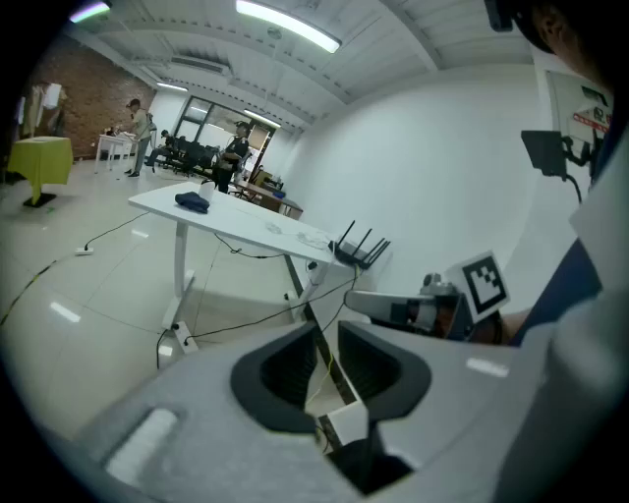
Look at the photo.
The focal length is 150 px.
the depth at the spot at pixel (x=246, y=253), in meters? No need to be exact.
Around 1.73 meters.

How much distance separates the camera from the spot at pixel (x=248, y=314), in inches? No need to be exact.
About 40 inches from the camera.

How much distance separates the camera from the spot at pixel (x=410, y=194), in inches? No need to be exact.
It's 32 inches away.

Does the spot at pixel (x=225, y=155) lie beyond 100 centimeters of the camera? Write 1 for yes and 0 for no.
1

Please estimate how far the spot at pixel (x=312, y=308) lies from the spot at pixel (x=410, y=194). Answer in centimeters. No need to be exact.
Estimated: 118 centimeters.

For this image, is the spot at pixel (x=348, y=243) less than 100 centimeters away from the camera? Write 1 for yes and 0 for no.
1

